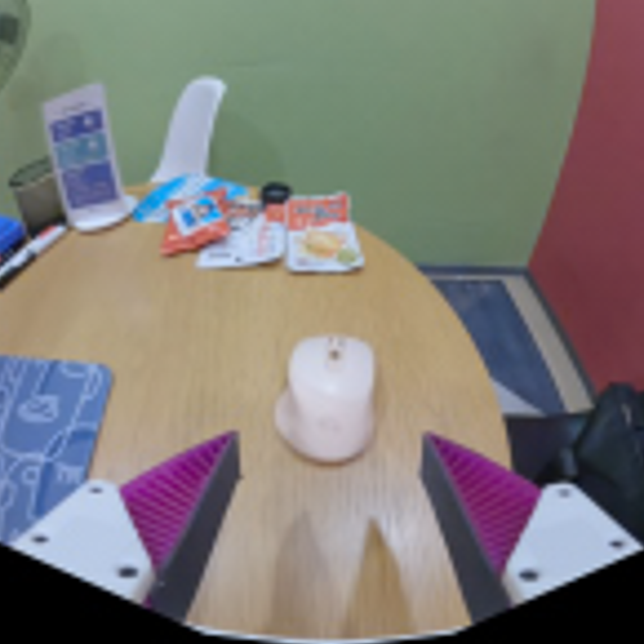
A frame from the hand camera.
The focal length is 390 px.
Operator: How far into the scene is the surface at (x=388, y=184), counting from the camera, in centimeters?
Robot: 131.0 centimeters
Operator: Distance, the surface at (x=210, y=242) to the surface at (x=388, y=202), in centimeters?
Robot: 105.5 centimeters
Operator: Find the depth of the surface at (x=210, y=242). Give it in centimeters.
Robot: 44.0 centimeters
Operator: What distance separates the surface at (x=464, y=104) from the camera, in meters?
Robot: 1.090 meters
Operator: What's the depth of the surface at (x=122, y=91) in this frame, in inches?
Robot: 38.6 inches
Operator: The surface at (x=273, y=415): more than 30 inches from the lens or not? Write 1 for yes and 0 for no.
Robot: 0
